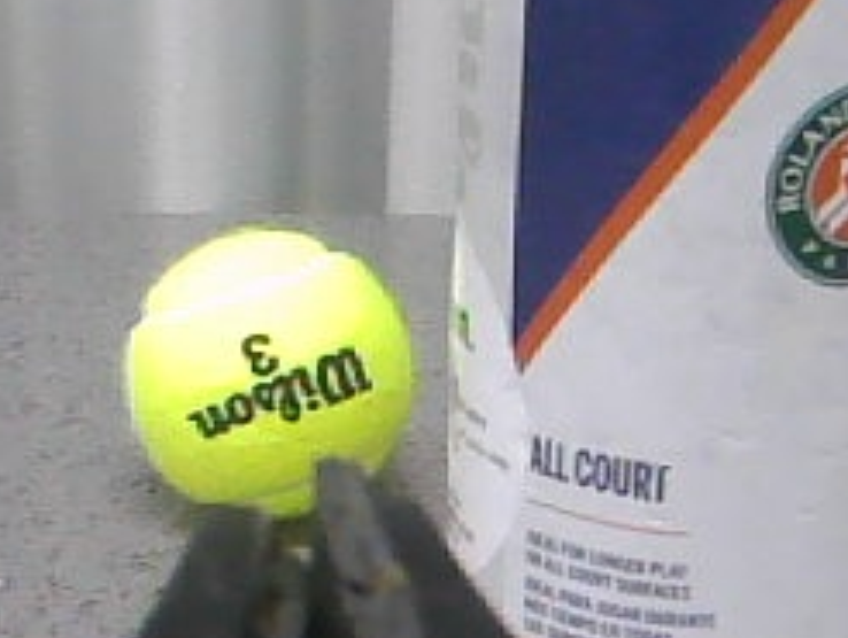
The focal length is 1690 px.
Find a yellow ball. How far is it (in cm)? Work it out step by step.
Pixel: (267, 356)
Edge pixels: (130, 345), (412, 396)
Size in the image = √((412 - 130)² + (396 - 345)²) = 287 px
Real size ≈ 6.6 cm
Distance from the camera = focal length · real size / size in the image = 1690 · 6.6 / 287 = 38.9 cm
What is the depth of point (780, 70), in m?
0.238
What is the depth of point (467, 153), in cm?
27.2
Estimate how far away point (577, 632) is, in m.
0.267
